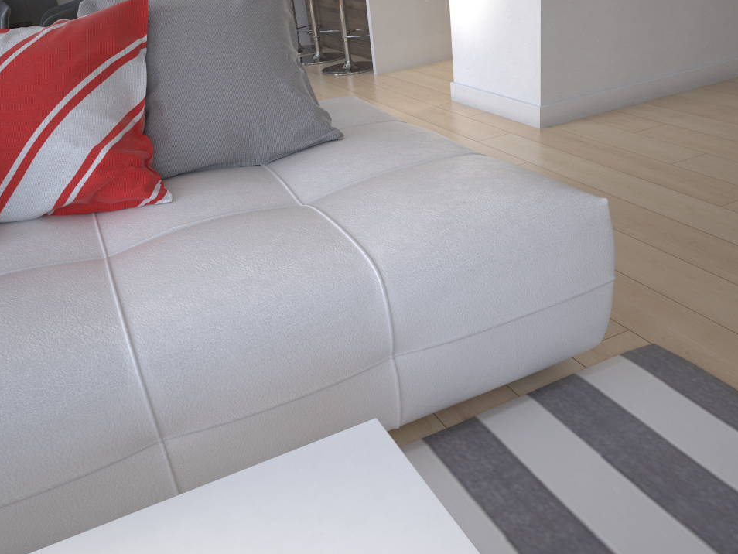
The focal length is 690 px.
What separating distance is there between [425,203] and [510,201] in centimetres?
16

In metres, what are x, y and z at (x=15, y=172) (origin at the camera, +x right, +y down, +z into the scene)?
(-0.73, -0.22, 1.42)

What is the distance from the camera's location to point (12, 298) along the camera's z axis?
1147mm

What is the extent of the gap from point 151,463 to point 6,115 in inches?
31.8

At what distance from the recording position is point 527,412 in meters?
1.39

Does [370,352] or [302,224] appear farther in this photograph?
[302,224]

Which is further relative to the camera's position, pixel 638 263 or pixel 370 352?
pixel 638 263

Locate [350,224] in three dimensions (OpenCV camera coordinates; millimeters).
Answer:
(-34, -98, 1290)

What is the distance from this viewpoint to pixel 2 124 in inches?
55.4

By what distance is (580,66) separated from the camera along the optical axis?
3.08m

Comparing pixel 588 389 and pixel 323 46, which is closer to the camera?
pixel 588 389

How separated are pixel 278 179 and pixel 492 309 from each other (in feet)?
2.04

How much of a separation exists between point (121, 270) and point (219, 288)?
0.22m

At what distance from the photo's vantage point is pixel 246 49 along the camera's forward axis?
1.61 m

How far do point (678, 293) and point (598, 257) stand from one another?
54 centimetres

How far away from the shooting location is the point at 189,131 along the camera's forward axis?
1581mm

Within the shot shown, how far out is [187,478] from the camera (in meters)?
1.13

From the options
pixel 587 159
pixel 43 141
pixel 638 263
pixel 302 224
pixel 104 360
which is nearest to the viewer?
pixel 104 360

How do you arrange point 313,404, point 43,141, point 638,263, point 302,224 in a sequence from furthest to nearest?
1. point 638,263
2. point 43,141
3. point 302,224
4. point 313,404

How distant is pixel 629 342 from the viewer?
1.58m

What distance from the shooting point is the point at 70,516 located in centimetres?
106

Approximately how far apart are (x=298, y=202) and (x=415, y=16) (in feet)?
11.3

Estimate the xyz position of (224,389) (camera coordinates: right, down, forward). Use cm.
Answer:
(-23, 18, 109)
